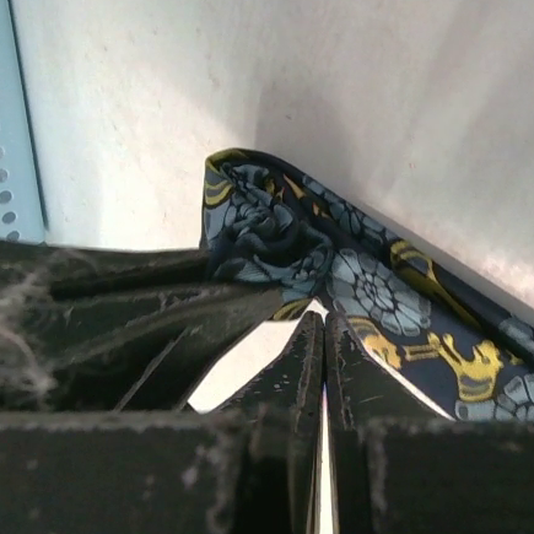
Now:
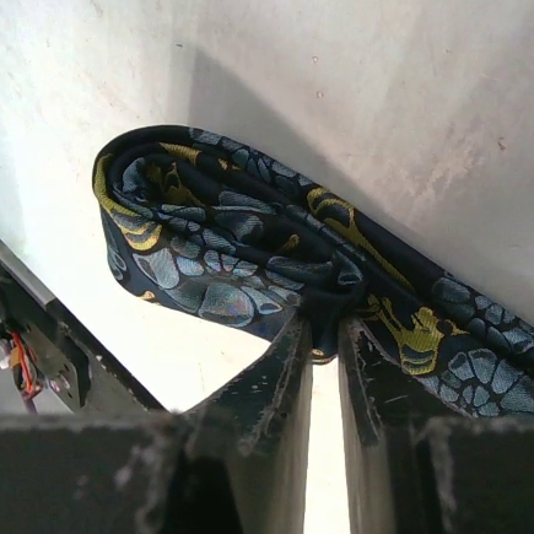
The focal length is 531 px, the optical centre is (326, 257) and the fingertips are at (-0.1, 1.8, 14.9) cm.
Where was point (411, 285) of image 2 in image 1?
[479, 323]
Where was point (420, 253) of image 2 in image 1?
[489, 298]
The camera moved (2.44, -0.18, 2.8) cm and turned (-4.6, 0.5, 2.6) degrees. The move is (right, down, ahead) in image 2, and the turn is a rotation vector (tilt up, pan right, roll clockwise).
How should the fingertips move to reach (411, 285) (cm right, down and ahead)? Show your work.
Same point in image 1: (479, 323)
Lens distortion: small
Without the rotation = (479, 323) rotated by (4.6, -0.5, -2.6) degrees = (475, 273)
Disparity in x = 475 − 411 = 64 px
Pixels from centre = 475 − 326 = 149 px
Depth = (focal length × move right − pixels from centre × move ahead) / disparity = (531 × 2.44 − 149 × 2.8) / 64 = (1295.64 − 417.2) / 64 = 878.44 / 64 = 13.7 cm
Right of the camera = (x − centre x) × depth / focal length = (411 − 326) × 13.7 / 531 = 2.2 cm
Down from the camera = (y − centre y) × depth / focal length = (285 − 257) × 13.7 / 531 = 0.7 cm
Offset = (right, down, depth) − fingertips = (2.2, 0.7, 13.7) − (-0.1, 1.8, 14.9) = (2.3, -1.1, -1.2) cm
Would the fingertips close on that exact spot? maybe
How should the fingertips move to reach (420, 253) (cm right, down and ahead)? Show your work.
Same point in image 1: (489, 298)
Lens distortion: small
Without the rotation = (489, 298) rotated by (4.6, -0.5, -2.6) degrees = (484, 248)
Disparity in x = 484 − 420 = 64 px
Pixels from centre = 484 − 326 = 158 px
Depth = (focal length × move right − pixels from centre × move ahead) / disparity = (531 × 2.44 − 158 × 2.8) / 64 = (1295.64 − 442.4) / 64 = 853.24 / 64 = 13.3 cm
Right of the camera = (x − centre x) × depth / focal length = (420 − 326) × 13.3 / 531 = 2.4 cm
Down from the camera = (y − centre y) × depth / focal length = (253 − 257) × 13.3 / 531 = -0.1 cm
Offset = (right, down, depth) − fingertips = (2.4, -0.1, 13.3) − (-0.1, 1.8, 14.9) = (2.5, -1.9, -1.6) cm
Would the fingertips close on that exact spot? no
